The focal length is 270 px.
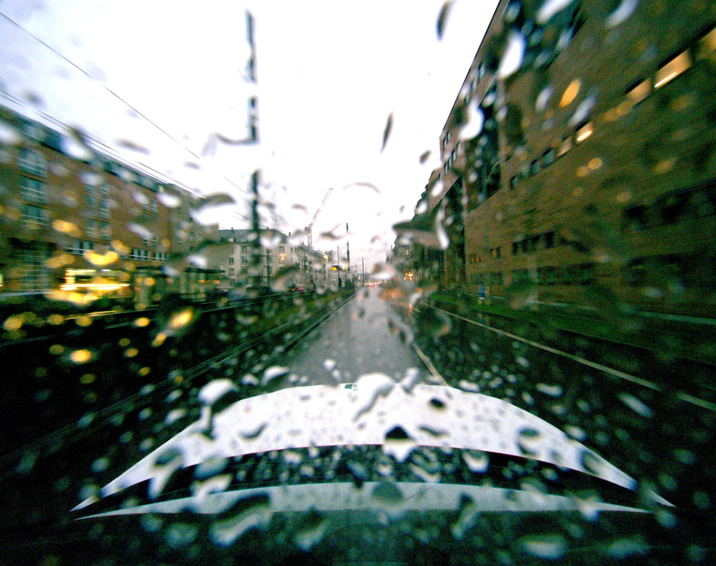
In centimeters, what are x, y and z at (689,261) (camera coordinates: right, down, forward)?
(994, -60, 815)

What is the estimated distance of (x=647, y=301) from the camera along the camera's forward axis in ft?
31.1

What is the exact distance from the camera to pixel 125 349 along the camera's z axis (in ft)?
9.13

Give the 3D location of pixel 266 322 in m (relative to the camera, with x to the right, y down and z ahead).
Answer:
(-2.37, 0.98, 6.56)

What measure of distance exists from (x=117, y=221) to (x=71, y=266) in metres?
8.65

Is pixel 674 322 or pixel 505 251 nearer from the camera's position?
pixel 674 322

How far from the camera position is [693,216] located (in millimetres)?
7996

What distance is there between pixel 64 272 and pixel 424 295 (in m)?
41.1

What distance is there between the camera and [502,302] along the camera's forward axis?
1715cm

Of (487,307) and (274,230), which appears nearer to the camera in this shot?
(274,230)

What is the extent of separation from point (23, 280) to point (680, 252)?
4887 centimetres

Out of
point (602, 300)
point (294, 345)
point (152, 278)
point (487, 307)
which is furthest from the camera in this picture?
point (152, 278)

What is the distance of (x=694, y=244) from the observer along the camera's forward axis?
8039mm

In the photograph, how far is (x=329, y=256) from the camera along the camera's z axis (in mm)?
21953

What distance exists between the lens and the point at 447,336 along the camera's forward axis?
769 centimetres

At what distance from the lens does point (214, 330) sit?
434 centimetres

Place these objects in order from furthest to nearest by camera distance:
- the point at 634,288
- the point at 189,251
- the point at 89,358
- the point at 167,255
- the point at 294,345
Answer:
the point at 189,251 → the point at 167,255 → the point at 634,288 → the point at 294,345 → the point at 89,358

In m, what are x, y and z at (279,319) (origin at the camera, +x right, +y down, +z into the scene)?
(-2.34, 1.06, 7.51)

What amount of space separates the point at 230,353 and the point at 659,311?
43.3 ft

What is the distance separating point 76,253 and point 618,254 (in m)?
48.5

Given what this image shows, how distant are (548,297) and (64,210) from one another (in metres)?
47.4

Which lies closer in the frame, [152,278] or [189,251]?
[152,278]

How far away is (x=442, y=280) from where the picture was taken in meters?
42.4
